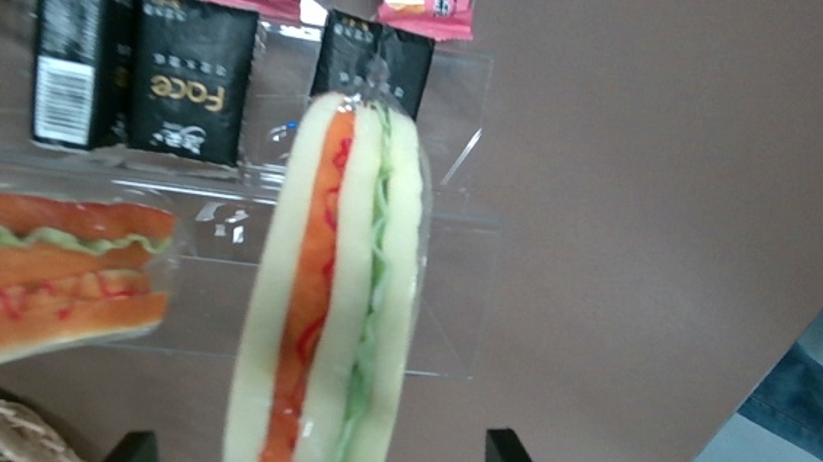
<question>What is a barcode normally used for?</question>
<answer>Scanning to identify a product</answer>
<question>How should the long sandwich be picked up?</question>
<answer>Grip it gently around the middle so the soft bread isn't crushed.</answer>
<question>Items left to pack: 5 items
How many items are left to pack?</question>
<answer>5 items</answer>
<question>vertical offset, wrist-cam image, gripper line to the sandwich at (329,315)
(Unit: inches) Round it.</question>
<answer>1 in up</answer>
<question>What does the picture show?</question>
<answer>Two wrapped sandwiches with sausage-like fillings lie near a clear plastic holder and some black and pink packets on a brown surface.</answer>
<question>If I'm looking through this camera, how far away is the sandwich at (329,315)? (Unit: inches) Round it.</question>
<answer>7 in</answer>
